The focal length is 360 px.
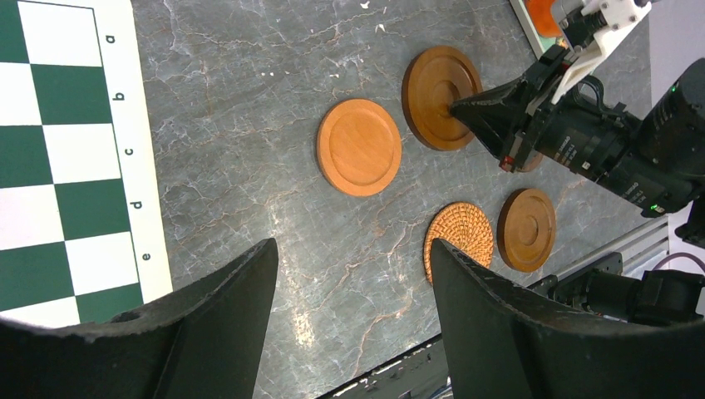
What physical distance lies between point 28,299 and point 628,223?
2.603 ft

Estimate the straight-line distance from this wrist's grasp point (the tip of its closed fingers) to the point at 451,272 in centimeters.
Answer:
4.6

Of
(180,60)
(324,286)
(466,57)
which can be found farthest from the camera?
(466,57)

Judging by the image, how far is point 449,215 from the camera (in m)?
0.398

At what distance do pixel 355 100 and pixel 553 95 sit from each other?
0.162m

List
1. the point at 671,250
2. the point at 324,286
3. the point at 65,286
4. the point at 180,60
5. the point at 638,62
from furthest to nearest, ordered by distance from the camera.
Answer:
the point at 671,250 → the point at 638,62 → the point at 324,286 → the point at 180,60 → the point at 65,286

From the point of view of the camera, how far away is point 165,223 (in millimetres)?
261

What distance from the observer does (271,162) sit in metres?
0.299

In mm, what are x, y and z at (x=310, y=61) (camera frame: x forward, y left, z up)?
(312, 41, 121)

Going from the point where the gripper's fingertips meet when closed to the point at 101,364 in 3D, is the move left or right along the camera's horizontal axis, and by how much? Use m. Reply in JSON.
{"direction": "left", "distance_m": 0.033}

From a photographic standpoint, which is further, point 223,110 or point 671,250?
point 671,250

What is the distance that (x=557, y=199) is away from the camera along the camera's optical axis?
51.2cm

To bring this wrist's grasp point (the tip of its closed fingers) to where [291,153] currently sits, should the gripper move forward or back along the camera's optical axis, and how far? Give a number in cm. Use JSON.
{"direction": "forward", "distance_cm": 15.8}

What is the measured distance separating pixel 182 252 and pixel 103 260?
49mm

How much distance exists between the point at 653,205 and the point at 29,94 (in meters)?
0.428

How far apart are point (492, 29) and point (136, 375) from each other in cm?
47.9

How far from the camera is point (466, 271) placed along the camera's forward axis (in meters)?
0.103

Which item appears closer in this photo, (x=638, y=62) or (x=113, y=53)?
(x=113, y=53)

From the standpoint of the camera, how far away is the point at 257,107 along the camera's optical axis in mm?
291

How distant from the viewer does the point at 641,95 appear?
2.067 ft

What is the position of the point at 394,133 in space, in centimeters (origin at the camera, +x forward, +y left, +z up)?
(35.1, -3.4, 6.6)

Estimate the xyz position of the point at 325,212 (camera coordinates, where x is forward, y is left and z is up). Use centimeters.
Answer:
(32.7, 2.9, -1.0)

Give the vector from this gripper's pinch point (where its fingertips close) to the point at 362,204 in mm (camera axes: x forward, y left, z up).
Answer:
(197, -6, 16)

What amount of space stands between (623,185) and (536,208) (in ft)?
0.673

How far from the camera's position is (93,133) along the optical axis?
23.6cm

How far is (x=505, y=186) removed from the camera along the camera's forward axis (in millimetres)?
452

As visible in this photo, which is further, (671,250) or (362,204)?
(671,250)
